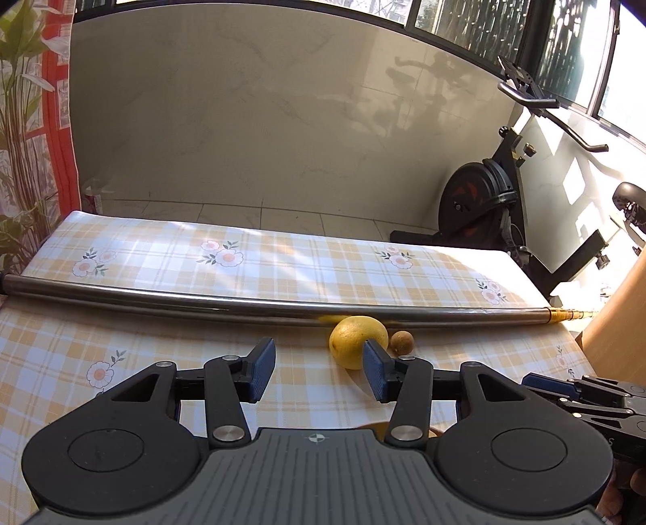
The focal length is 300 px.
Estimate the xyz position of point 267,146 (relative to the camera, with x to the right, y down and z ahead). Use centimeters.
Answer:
(-23.2, -57.6, 128.0)

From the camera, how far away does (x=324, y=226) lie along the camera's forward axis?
1.50m

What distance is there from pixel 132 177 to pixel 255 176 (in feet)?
2.09

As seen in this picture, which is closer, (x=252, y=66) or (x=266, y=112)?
(x=252, y=66)

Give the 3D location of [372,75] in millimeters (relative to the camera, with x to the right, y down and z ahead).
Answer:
(240, -869, 1112)

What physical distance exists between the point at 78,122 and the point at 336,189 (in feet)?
4.55

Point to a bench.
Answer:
[169,258]

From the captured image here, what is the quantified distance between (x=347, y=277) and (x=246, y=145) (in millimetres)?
1084

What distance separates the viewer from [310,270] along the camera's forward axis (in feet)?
1.38

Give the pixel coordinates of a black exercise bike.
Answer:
(484, 201)

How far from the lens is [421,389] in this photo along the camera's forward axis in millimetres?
82

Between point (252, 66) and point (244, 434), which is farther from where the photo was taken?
point (252, 66)

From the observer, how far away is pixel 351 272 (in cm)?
43.8

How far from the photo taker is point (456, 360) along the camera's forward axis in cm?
34.1

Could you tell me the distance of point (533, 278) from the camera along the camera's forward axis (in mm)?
856

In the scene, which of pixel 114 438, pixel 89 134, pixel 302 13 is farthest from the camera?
pixel 89 134

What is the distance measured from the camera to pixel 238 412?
0.07 meters

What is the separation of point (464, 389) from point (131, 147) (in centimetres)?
156.2

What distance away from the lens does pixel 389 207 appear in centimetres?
155.7
